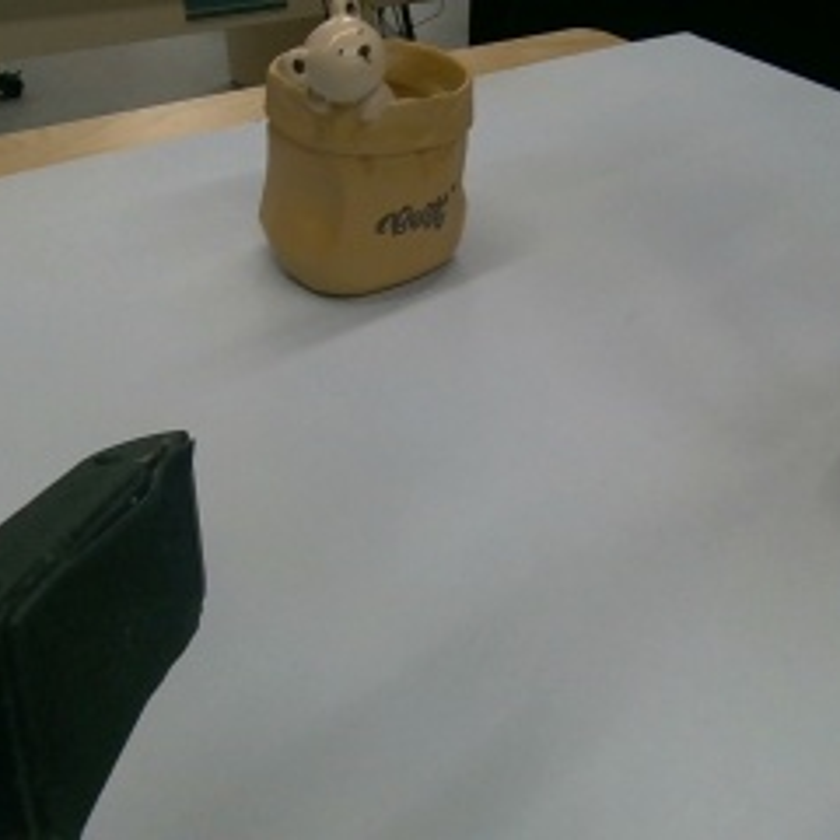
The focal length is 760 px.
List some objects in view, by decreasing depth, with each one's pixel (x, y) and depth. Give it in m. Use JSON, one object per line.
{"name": "yellow pen holder", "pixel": [351, 204], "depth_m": 0.278}
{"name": "white animal figurine", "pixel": [344, 61], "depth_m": 0.240}

